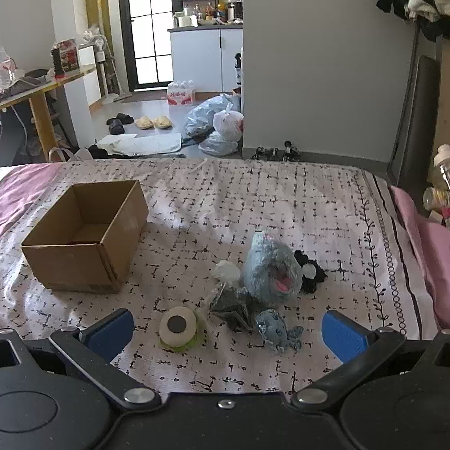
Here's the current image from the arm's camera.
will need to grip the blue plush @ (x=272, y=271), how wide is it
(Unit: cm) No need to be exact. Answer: 8 cm.
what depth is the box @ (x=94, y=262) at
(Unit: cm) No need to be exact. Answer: 39 cm.
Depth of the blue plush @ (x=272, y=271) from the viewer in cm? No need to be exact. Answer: 40 cm.
